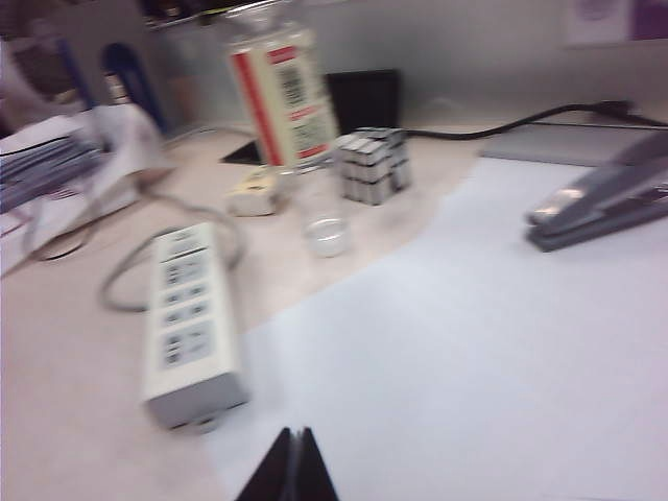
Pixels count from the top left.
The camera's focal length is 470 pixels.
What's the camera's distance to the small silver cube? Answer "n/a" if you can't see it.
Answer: 46.1cm
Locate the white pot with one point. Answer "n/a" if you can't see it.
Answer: n/a
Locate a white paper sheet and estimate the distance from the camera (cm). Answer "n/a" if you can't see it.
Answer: column 470, row 346, 29.5cm
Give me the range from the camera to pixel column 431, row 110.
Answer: 63.4cm
